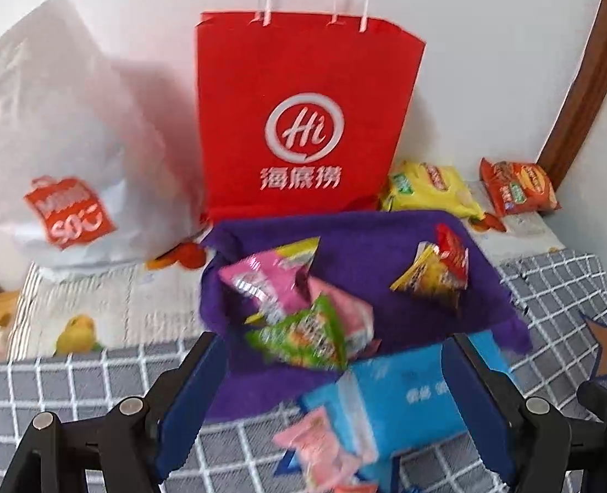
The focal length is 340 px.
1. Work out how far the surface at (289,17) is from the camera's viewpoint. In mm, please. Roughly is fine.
328mm.
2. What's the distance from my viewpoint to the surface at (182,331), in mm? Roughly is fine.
337mm.
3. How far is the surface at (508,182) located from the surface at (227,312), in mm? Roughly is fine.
533mm.
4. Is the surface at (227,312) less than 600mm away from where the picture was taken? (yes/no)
Yes.
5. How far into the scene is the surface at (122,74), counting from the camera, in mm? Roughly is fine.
334mm.
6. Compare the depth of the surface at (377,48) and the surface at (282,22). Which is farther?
The surface at (282,22).
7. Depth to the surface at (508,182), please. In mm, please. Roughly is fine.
535mm.
